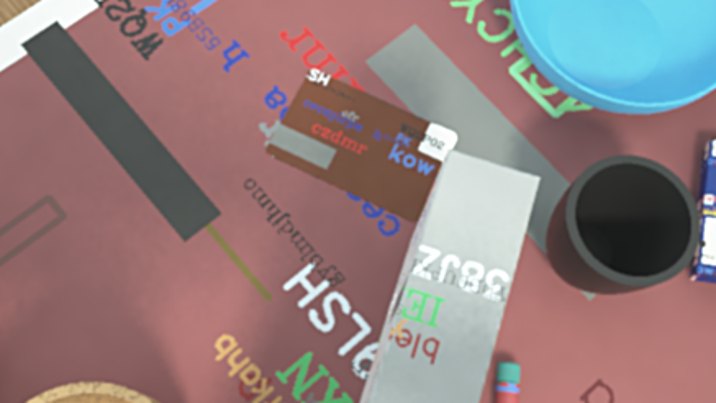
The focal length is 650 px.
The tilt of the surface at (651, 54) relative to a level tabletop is 1°.
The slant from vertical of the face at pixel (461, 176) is 90°.
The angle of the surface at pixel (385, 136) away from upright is 90°.
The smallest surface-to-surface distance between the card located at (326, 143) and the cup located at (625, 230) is 6.0 centimetres.
